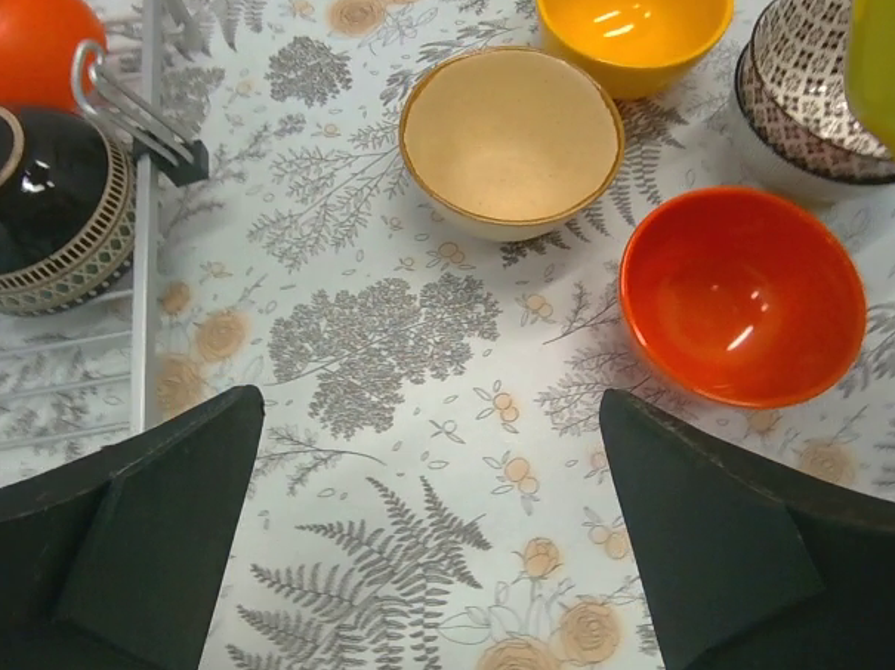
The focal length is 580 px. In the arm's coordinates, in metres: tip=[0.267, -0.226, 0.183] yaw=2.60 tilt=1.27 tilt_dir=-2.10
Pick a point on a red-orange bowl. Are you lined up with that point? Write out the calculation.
Red-orange bowl: at (744, 305)
Going straight down, the gripper lands at: (444, 486)
Offset right in the picture: about 0.160 m
Offset up in the picture: about 0.089 m
Picture right, in the arm's axes = (cos(yaw), sin(yaw)) = (cos(2.60), sin(2.60)) = (-0.857, 0.516)
Picture up, in the arm's axes = (-sin(yaw), cos(yaw)) = (-0.516, -0.857)
Move = offset right * picture right + offset up * picture up = 0.160 * (-0.857, 0.516) + 0.089 * (-0.516, -0.857) = (-0.183, 0.006) m
Goal = tip + move = (0.267, -0.226) + (-0.183, 0.006) = (0.084, -0.220) m
Distance to move = sqrt((-0.183)^2 + 0.006^2) = 0.183 m
Lined up (within 0.02 m)? 0.183 >= 0.02, so no
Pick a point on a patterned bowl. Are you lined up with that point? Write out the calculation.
Patterned bowl: at (833, 163)
Going straight down, the gripper lands at: (444, 486)
Offset right in the picture: about 0.188 m
Offset up in the picture: about 0.139 m
Picture right, in the arm's axes = (cos(yaw), sin(yaw)) = (cos(2.60), sin(2.60)) = (-0.857, 0.516)
Picture up, in the arm's axes = (-sin(yaw), cos(yaw)) = (-0.516, -0.857)
Move = offset right * picture right + offset up * picture up = 0.188 * (-0.857, 0.516) + 0.139 * (-0.516, -0.857) = (-0.233, -0.022) m
Goal = tip + move = (0.267, -0.226) + (-0.233, -0.022) = (0.034, -0.248) m
Distance to move = sqrt((-0.233)^2 + (-0.022)^2) = 0.234 m
Lined up (within 0.02 m)? 0.234 >= 0.02, so no
